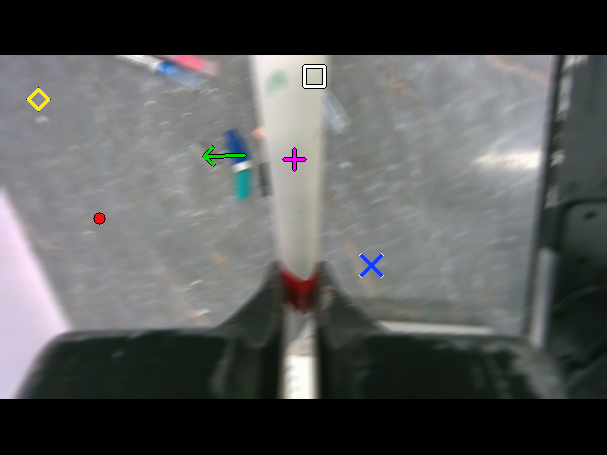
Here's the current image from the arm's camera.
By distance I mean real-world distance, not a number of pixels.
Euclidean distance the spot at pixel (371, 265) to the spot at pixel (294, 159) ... 27.8cm
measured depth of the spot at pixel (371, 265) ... 33.5cm
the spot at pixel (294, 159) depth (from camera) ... 7.3cm
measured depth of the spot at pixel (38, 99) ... 40.1cm
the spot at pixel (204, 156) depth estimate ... 35.1cm
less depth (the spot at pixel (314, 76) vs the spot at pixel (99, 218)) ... The spot at pixel (314, 76)
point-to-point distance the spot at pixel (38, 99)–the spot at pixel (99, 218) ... 16.2cm
